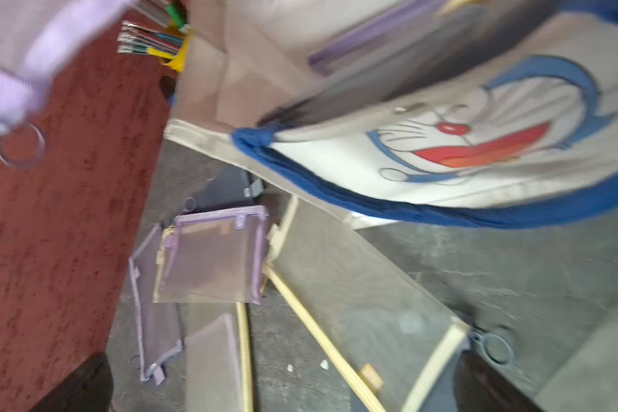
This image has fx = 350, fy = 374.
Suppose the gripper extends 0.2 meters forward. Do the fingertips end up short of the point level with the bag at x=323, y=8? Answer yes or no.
Yes

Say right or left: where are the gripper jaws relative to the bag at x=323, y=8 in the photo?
Left

